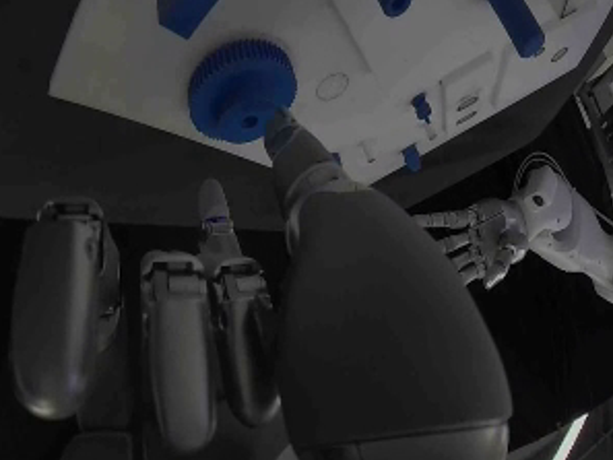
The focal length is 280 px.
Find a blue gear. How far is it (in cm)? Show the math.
Location: (234, 93)
Opposite edges: (202, 131), (279, 47)
Apparent span = √((279 - 202)² + (131 - 47)²) = 114 px
Real span ≈ 5.6 cm
Distance from the camera = focal length × real span / apparent span = 280 × 5.6 / 114 = 13.8 cm
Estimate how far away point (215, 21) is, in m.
0.110
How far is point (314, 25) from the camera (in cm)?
12.9
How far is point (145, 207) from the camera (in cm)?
24.5
